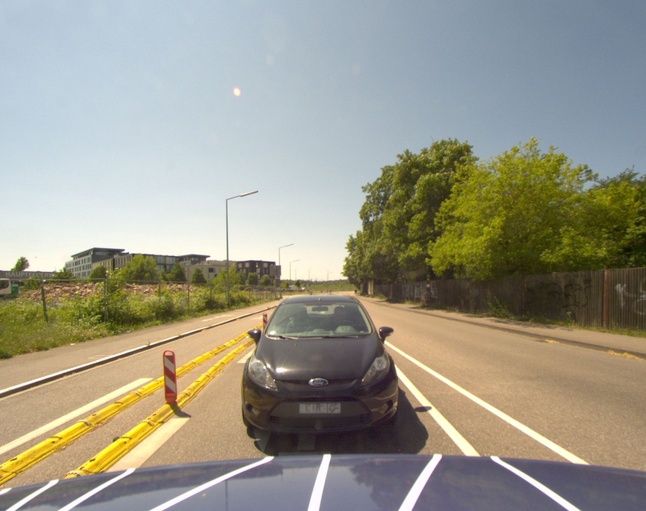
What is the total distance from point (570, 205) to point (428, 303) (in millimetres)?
12718

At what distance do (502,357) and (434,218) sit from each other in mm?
15183

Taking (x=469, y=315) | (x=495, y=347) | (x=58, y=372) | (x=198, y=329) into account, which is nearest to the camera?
(x=58, y=372)

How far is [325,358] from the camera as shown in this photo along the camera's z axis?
131 inches

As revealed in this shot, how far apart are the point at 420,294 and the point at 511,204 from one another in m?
13.7

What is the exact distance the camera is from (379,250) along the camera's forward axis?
26473 millimetres

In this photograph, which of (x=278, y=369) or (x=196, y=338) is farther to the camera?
(x=196, y=338)

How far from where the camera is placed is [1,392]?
5.40 metres

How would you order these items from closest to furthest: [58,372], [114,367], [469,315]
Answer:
1. [58,372]
2. [114,367]
3. [469,315]

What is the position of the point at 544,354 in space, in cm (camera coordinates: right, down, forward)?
(587, 261, 830)

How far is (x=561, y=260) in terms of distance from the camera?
1274cm

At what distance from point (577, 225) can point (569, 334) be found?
18.2 ft

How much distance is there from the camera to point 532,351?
8.54m

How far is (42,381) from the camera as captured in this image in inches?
237

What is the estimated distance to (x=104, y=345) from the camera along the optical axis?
9.85 metres

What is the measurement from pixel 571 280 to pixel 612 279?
5.31ft

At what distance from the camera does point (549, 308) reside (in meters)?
13.1

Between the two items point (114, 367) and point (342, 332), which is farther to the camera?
point (114, 367)

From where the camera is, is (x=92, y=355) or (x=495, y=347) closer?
(x=92, y=355)

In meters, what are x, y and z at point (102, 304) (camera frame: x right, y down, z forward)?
(-8.00, 1.83, 11.85)

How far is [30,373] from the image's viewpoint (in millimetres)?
6594

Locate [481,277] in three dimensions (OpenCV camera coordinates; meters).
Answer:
(8.49, 1.20, 17.30)

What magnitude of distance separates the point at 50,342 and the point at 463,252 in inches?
615
